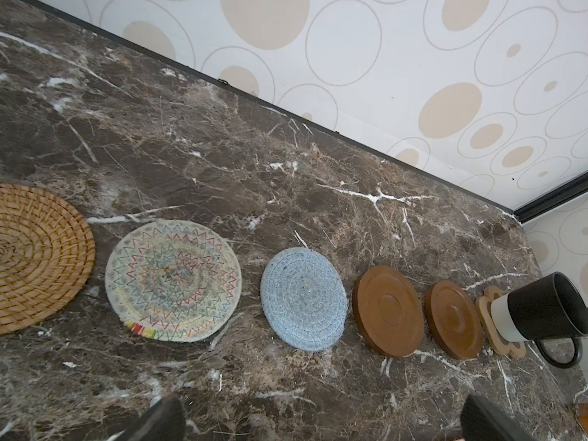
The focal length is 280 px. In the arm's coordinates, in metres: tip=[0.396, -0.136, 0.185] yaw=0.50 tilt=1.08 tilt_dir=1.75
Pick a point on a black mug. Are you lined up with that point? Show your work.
Black mug: at (539, 312)
Where the gripper would land if lowered vertically: (209, 425)
Offset right in the image ≈ 0.416 m
Offset up in the image ≈ 0.131 m
Image right, in the arm's axes = (cos(yaw), sin(yaw)) = (cos(0.50), sin(0.50)) = (0.878, 0.479)
Image up, in the arm's axes = (-sin(yaw), cos(yaw)) = (-0.479, 0.878)
Move = offset right × image right + offset up × image up = 0.416 × (0.878, 0.479) + 0.131 × (-0.479, 0.878) = (0.302, 0.314) m
Goal = tip + move = (0.396, -0.136) + (0.302, 0.314) = (0.698, 0.178) m
Distance to move = √(0.302² + 0.314²) = 0.436 m
Lined up (within 0.02 m)? 0.436 ≥ 0.02, so no
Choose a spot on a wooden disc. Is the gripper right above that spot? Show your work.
Wooden disc: at (387, 309)
Where the gripper would land if lowered vertically: (209, 425)
Offset right in the image ≈ 0.191 m
Offset up in the image ≈ 0.119 m
Image right, in the arm's axes = (cos(yaw), sin(yaw)) = (cos(0.50), sin(0.50)) = (0.878, 0.479)
Image up, in the arm's axes = (-sin(yaw), cos(yaw)) = (-0.479, 0.878)
Move = offset right × image right + offset up × image up = 0.191 × (0.878, 0.479) + 0.119 × (-0.479, 0.878) = (0.111, 0.196) m
Goal = tip + move = (0.396, -0.136) + (0.111, 0.196) = (0.507, 0.060) m
Distance to move = √(0.111² + 0.196²) = 0.225 m
Lined up (within 0.02 m)? 0.225 ≥ 0.02, so no
